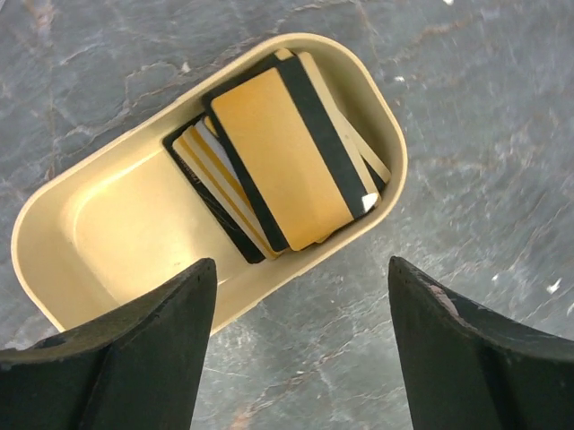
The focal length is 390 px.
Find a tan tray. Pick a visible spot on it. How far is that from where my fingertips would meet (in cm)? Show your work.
Where the fingertips would meet: at (300, 264), depth ≈ 14.9 cm
Tan tray: at (116, 226), depth ≈ 21.4 cm
Forward = object depth − fingertip depth = 21.4 − 14.9 = 6.5 cm
Right of the fingertips ≈ -10.3 cm
Down from the fingertips ≈ -1.3 cm
Straight-line distance = √(forward² + right² + down²) = √(6.5² + (-10.3)² + (-1.3)²) = 12.2 cm
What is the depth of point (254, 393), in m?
0.246
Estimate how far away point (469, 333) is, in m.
0.078
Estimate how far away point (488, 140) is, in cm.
24.3
